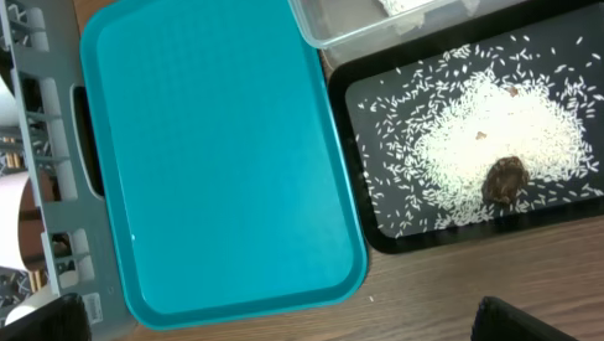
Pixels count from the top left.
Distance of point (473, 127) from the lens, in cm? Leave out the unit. 39.1
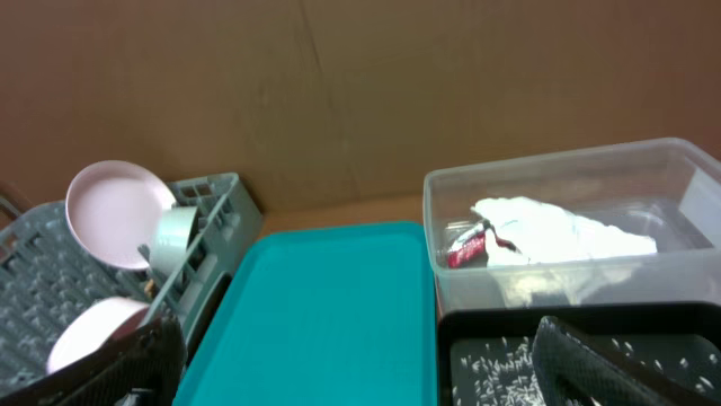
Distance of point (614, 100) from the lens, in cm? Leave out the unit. 51.6
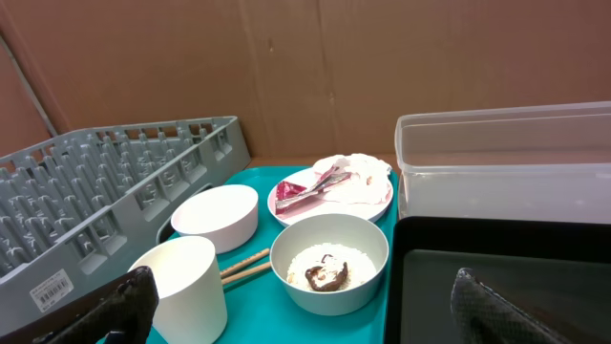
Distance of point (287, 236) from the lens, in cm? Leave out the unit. 35.4
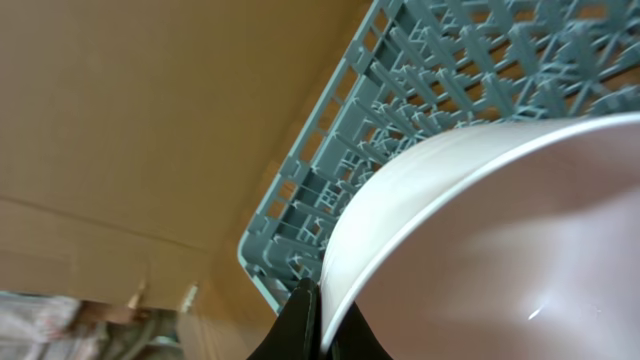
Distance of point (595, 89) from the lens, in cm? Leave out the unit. 30.8
